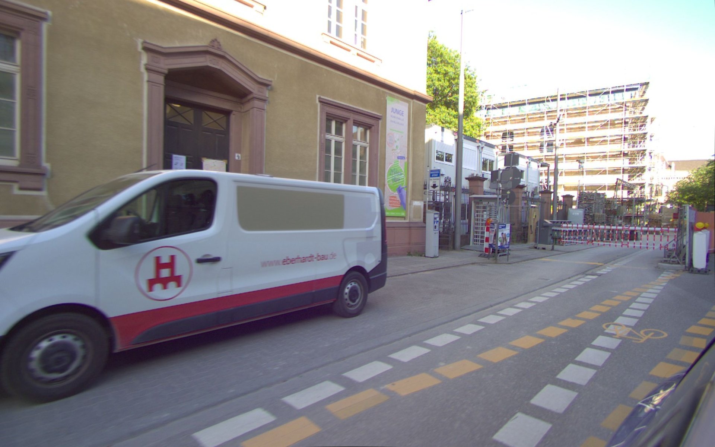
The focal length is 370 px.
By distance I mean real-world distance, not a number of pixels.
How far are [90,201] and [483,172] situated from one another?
20.6 metres

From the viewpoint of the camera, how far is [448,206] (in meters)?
16.4

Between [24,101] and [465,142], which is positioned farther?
[465,142]

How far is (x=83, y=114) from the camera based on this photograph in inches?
273

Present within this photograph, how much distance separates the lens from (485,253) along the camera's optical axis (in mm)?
14111

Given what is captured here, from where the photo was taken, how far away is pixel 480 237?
1762cm

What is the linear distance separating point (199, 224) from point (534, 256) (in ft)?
43.7

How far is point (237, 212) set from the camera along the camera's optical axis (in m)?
4.07

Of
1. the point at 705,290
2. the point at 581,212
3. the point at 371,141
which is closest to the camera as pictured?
the point at 705,290

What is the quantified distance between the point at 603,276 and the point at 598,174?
48.4 m

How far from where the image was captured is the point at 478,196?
17.2 m

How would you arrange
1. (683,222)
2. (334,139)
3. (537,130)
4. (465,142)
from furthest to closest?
(537,130), (465,142), (683,222), (334,139)

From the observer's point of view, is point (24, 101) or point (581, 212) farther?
point (581, 212)

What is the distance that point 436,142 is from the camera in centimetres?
1784

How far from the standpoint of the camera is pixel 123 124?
24.1 ft

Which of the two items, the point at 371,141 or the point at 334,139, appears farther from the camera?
the point at 371,141

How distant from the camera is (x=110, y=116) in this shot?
7209 millimetres

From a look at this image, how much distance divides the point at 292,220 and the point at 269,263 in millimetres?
615

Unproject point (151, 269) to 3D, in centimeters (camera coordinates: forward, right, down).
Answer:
(343, -187, 45)

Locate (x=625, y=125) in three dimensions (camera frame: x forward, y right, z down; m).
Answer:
(48.39, 35.66, -11.79)

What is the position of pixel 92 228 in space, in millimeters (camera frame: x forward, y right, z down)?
(3107, -2185, 75)

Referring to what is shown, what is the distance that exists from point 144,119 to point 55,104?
56.1 inches

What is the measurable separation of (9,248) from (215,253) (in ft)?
5.23
